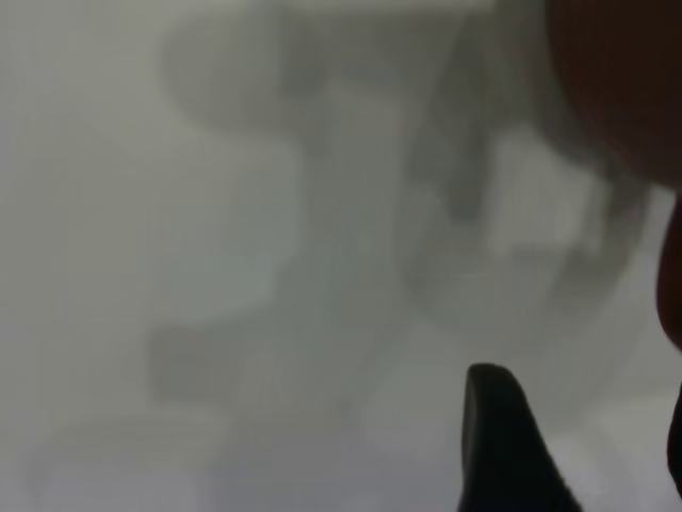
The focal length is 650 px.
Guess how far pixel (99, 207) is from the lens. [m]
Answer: 0.176 m
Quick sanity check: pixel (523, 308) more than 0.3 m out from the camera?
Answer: No
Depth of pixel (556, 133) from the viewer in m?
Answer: 0.175 m
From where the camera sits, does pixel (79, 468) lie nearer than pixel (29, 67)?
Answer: No
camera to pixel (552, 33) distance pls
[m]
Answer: 0.170 m
